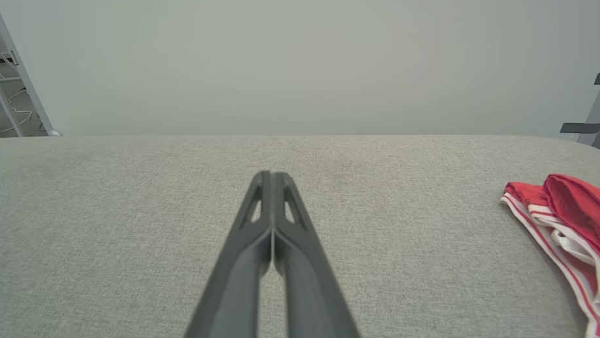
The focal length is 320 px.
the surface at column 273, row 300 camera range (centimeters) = 23
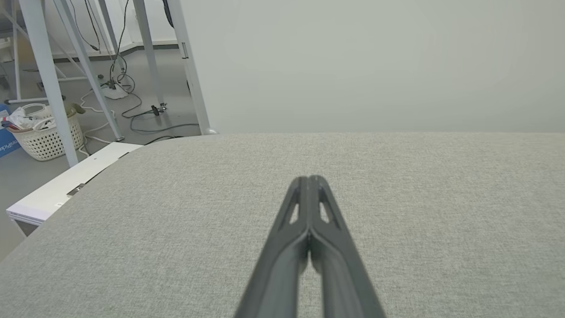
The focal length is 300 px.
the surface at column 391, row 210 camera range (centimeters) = 28
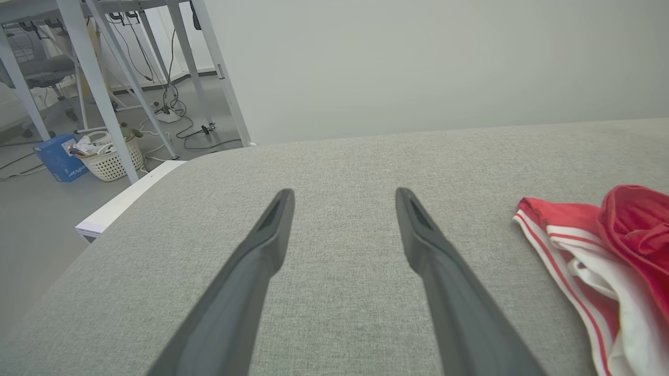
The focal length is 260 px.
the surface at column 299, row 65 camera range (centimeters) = 59
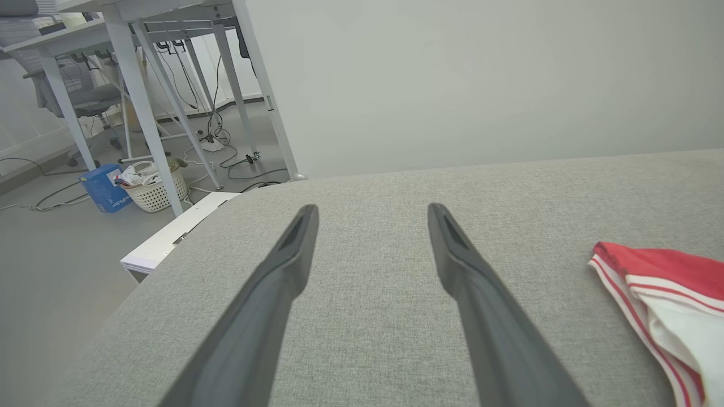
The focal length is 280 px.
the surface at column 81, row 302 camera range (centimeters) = 86
